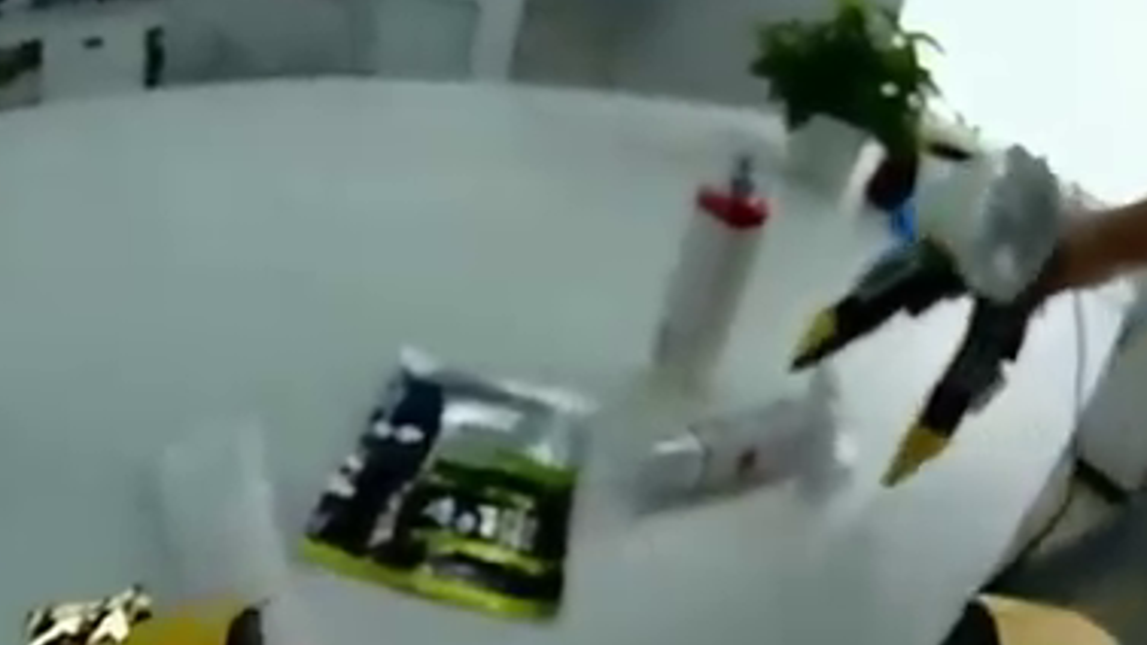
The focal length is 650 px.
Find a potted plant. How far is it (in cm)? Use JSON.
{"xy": [844, 74], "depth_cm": 95.6}
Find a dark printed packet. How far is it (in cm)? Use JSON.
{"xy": [451, 494], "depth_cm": 29.2}
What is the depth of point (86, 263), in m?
0.380
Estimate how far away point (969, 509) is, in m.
0.367
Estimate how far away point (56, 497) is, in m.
0.219
